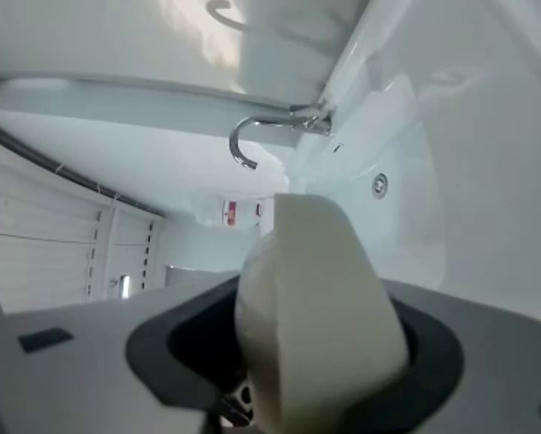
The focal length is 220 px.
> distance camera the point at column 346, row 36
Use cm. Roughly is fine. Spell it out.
Forty-two centimetres
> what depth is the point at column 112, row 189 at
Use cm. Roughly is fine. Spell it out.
Two hundred forty-six centimetres
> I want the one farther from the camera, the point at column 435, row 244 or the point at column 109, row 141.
The point at column 109, row 141
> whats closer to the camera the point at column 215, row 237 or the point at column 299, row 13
The point at column 299, row 13
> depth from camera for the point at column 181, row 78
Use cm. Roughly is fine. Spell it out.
Sixty-eight centimetres
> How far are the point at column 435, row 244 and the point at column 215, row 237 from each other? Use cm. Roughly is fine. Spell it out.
Three hundred ninety-eight centimetres
